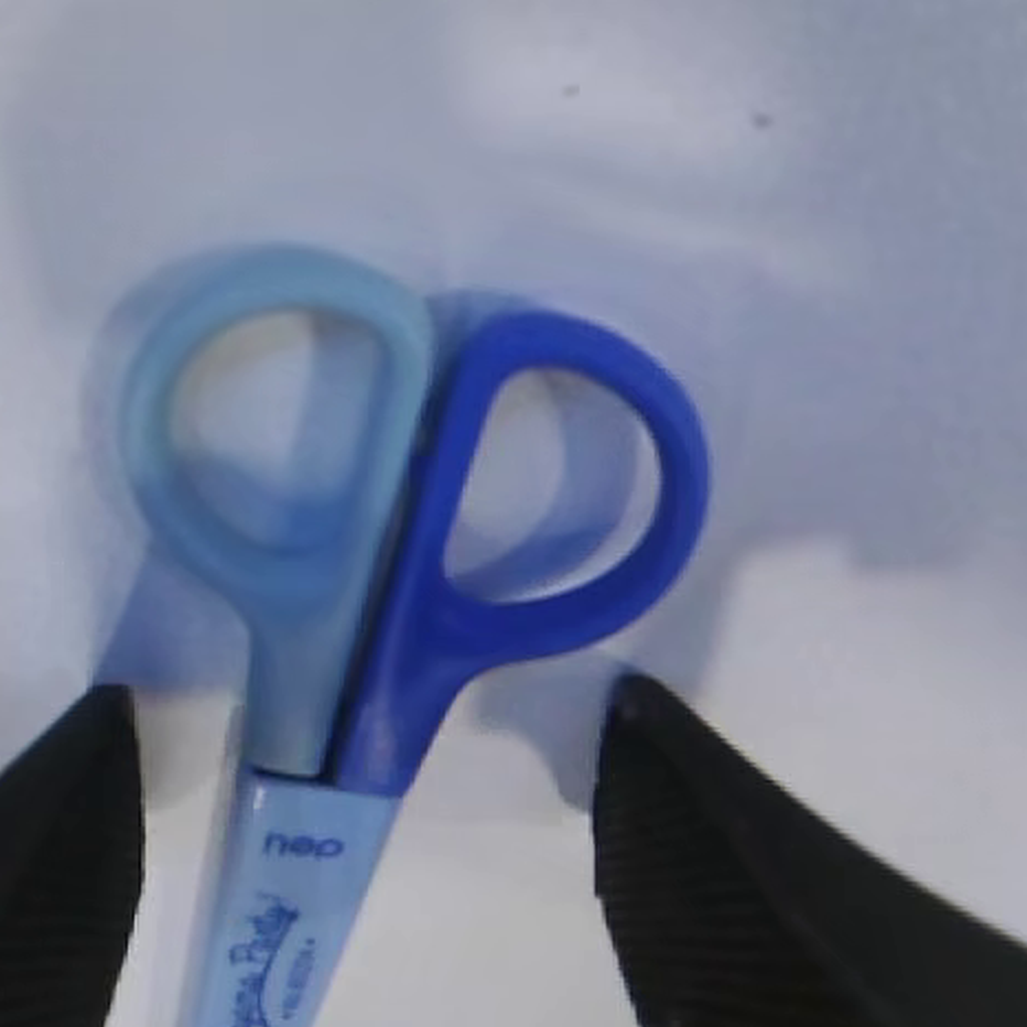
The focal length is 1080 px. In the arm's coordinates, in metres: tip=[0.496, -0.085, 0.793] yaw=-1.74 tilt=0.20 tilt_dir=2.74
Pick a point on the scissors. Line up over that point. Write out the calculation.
Scissors: at (364, 638)
Going straight down, the gripper lands at: (362, 711)
Offset right in the image ≈ 0.000 m
Offset up in the image ≈ 0.016 m
Image right, in the arm's axes = (cos(yaw), sin(yaw)) = (cos(-1.74), sin(-1.74)) = (-0.168, -0.986)
Image up, in the arm's axes = (-sin(yaw), cos(yaw)) = (0.986, -0.168)
Move = offset right * image right + offset up * image up = 0.000 * (-0.168, -0.986) + 0.016 * (0.986, -0.168) = (0.016, -0.003) m
Goal = tip + move = (0.496, -0.085) + (0.016, -0.003) = (0.512, -0.088) m
Length of the move = sqrt(0.016^2 + (-0.003)^2) = 0.016 m
Lined up before moving (within 0.02 m)? 0.016 < 0.02, so yes
